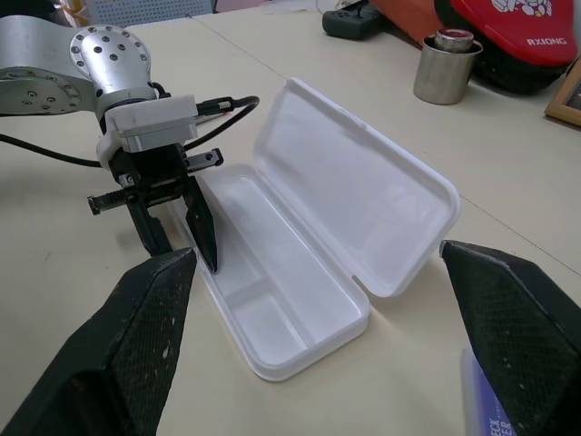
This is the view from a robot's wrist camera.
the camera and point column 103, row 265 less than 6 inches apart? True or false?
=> False
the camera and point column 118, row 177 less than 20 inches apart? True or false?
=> True
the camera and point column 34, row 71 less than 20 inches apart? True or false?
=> True
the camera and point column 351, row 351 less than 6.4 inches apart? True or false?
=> False
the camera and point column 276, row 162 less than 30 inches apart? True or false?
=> True
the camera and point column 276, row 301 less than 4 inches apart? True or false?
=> False
